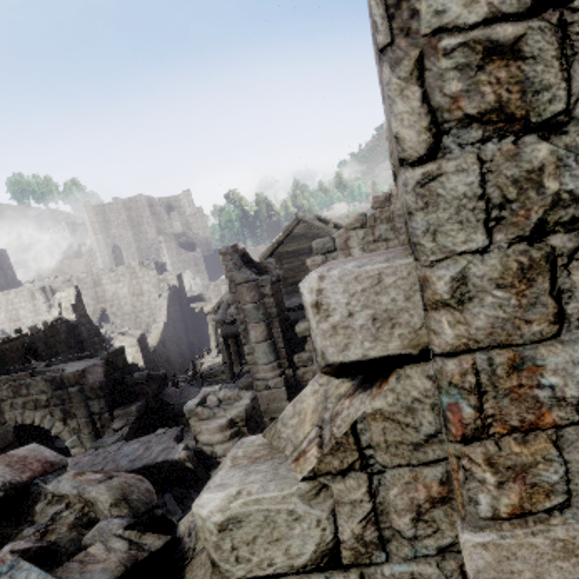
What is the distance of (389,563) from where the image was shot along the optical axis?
2.29 m

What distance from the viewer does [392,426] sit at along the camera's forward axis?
2.21 metres

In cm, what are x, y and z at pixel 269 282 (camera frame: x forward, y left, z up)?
(1660, 53, 10)

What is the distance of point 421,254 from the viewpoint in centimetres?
180

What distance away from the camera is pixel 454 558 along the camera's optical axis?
88.0 inches

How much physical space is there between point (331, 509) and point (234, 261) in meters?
14.6

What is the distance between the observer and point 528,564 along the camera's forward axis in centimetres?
181

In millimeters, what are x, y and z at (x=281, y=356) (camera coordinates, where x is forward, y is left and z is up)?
(16828, 203, -2182)

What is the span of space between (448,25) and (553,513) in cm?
168

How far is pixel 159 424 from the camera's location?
1785 centimetres

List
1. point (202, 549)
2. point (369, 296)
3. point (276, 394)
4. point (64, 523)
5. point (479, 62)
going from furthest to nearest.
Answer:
point (276, 394)
point (64, 523)
point (202, 549)
point (369, 296)
point (479, 62)

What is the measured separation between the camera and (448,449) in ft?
6.57

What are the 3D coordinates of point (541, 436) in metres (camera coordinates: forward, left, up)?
(1.77, -0.90, -0.52)

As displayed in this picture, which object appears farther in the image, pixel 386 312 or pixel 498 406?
pixel 386 312

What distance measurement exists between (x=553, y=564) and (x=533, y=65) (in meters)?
1.72

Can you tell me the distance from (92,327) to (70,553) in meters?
27.6

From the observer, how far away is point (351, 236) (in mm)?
16258

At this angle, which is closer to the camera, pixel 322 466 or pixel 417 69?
pixel 417 69

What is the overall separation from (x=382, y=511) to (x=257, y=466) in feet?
2.25

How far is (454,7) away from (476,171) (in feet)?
1.53

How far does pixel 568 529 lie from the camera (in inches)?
69.9

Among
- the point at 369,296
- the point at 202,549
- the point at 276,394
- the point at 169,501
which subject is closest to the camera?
the point at 369,296

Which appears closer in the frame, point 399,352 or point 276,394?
point 399,352
